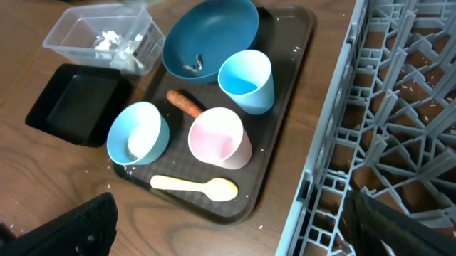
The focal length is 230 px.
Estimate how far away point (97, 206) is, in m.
0.082
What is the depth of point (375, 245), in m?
0.081
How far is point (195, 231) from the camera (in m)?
0.347
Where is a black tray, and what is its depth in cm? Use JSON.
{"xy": [287, 21], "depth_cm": 43.7}
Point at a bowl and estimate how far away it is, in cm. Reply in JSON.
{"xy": [140, 116], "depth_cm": 44.3}
